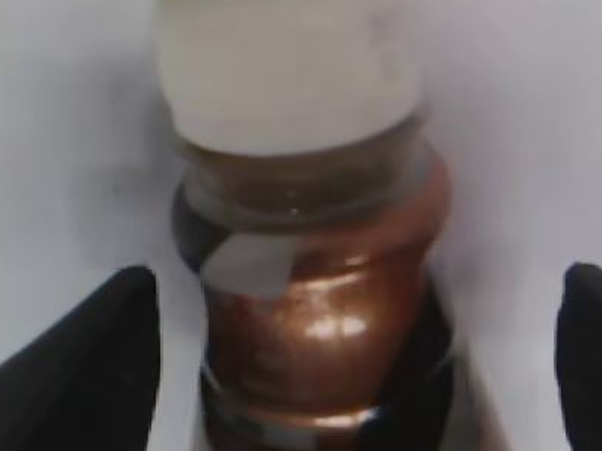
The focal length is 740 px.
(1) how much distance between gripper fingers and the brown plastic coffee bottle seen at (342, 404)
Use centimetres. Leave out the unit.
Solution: 2.8
